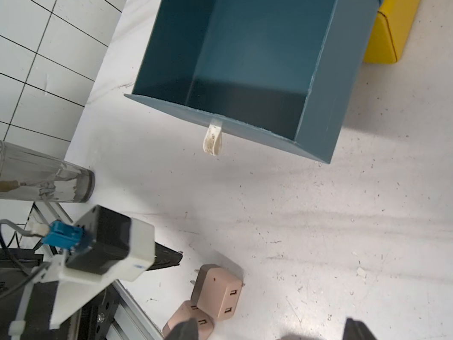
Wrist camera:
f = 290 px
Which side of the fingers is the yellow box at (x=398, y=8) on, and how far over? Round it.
Measured sideways from the fingers, the position of the yellow box at (x=398, y=8) is 4 in to the right.
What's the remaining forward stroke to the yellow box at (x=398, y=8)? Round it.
Ignoring sideways offset, the yellow box at (x=398, y=8) is ahead of the fingertips along the approach axis by 8 in.
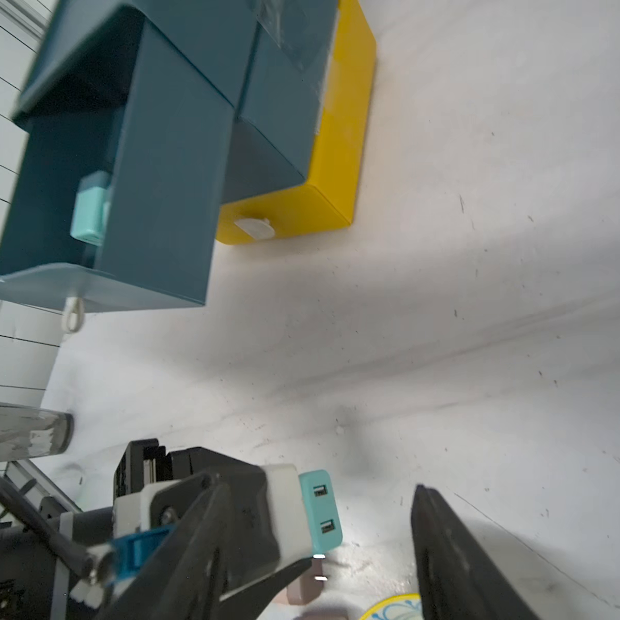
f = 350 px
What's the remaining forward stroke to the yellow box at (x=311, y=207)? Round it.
Ignoring sideways offset, the yellow box at (x=311, y=207) is ahead of the fingertips along the approach axis by 10 in.
